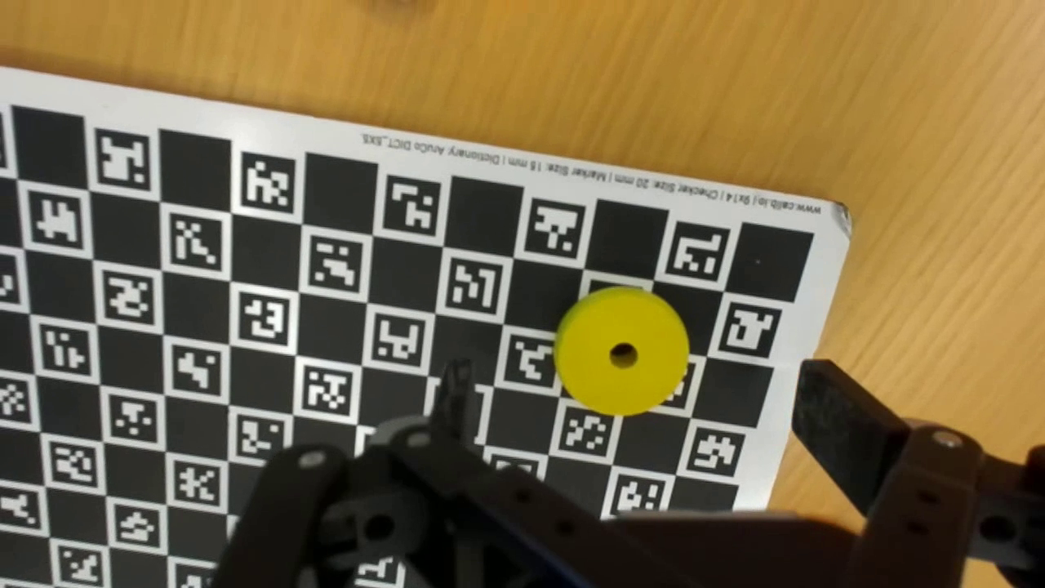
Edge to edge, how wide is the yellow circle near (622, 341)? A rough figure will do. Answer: I'd estimate 4 cm.
